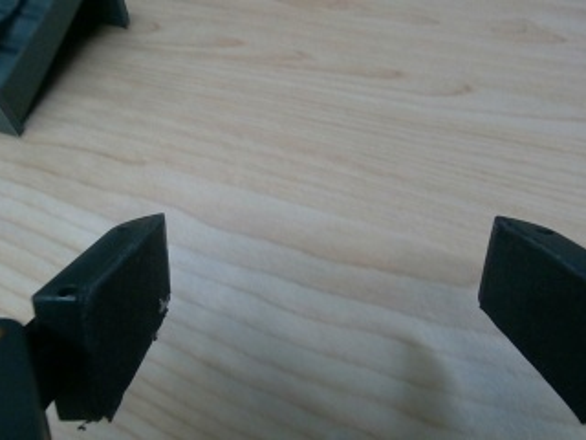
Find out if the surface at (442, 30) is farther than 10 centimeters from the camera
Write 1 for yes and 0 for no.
1
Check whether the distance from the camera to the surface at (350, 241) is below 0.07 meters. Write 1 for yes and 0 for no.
0
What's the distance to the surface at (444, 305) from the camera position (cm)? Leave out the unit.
12.5
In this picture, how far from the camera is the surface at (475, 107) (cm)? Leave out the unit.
18.2
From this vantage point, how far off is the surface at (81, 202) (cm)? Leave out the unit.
14.5
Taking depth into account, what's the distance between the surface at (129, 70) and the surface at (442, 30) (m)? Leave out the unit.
0.169
